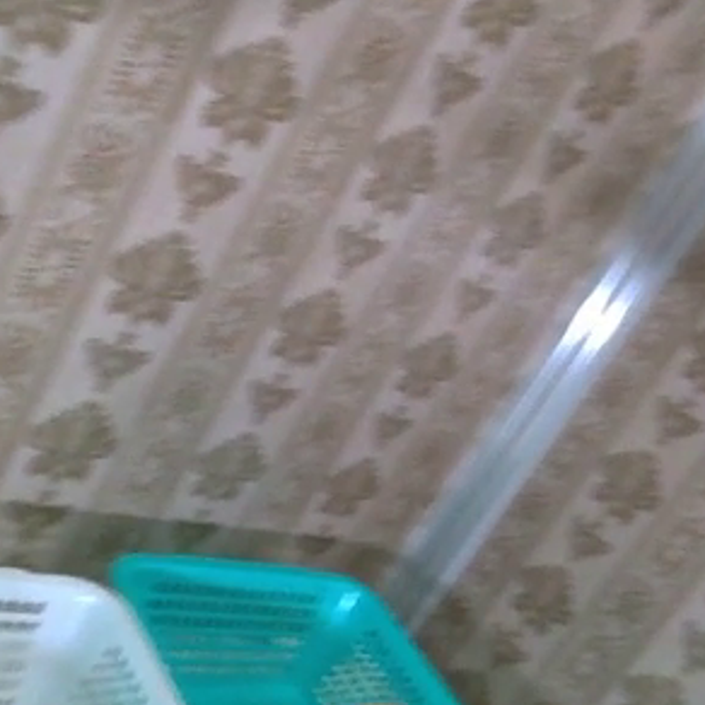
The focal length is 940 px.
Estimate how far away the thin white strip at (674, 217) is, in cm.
83.9
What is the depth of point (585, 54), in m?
0.702
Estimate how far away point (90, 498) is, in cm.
69.9
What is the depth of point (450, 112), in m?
0.668
